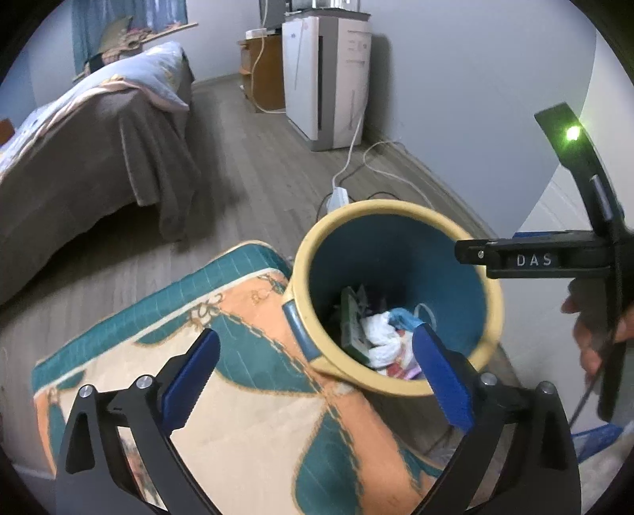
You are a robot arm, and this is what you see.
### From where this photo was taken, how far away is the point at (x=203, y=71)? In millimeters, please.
1950 millimeters from the camera.

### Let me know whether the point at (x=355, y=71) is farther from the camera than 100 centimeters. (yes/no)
no

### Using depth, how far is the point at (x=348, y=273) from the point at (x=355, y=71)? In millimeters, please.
They're about 772 millimeters apart.

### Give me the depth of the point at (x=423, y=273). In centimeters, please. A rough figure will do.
About 39 centimeters.

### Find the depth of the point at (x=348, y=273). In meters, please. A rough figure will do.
Roughly 0.41 meters.

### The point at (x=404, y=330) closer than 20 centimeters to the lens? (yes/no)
no

